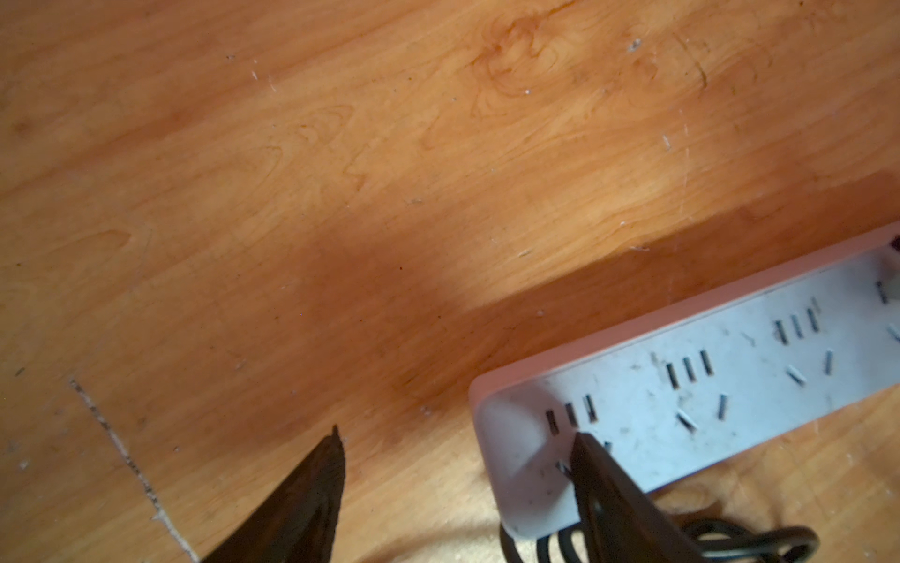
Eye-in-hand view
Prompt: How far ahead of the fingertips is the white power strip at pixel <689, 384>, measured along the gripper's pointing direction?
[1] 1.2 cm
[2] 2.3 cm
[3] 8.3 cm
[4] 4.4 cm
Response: [1]

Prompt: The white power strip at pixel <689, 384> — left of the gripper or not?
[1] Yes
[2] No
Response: [2]

